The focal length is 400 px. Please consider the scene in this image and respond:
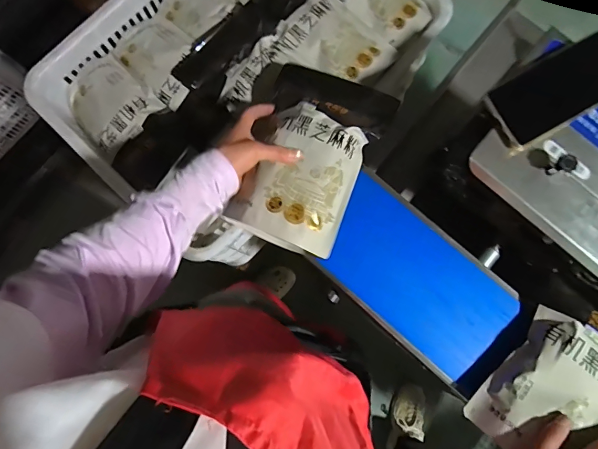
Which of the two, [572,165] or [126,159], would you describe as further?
[126,159]

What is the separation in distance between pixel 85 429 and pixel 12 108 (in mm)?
1319

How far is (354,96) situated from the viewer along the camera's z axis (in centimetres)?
54.1

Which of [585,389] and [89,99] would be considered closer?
[585,389]

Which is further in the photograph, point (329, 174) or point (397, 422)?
point (397, 422)

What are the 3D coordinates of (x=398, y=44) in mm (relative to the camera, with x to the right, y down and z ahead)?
(165, -297, 647)

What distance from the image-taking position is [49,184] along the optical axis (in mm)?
1368

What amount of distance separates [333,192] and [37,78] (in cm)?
51.8

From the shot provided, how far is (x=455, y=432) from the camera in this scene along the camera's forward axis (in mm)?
1348

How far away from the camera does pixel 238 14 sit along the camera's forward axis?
2.108 ft

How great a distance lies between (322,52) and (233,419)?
573 millimetres

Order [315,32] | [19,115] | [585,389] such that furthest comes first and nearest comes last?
[19,115] → [315,32] → [585,389]

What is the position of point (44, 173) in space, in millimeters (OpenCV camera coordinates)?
(-833, -167, 1335)

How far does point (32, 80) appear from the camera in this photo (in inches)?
25.15

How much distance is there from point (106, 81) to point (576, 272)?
75.4 centimetres

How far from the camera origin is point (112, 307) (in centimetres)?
35.8

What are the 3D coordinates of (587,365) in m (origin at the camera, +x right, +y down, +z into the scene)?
(0.335, 0.163, 0.446)

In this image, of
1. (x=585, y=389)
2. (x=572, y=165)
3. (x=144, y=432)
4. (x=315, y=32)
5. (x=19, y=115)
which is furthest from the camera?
(x=19, y=115)

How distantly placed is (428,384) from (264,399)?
1.261 m

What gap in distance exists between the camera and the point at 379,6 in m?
0.651

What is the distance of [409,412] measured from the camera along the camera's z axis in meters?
1.251

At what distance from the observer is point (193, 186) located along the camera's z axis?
0.433 meters

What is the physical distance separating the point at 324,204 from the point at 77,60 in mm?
509
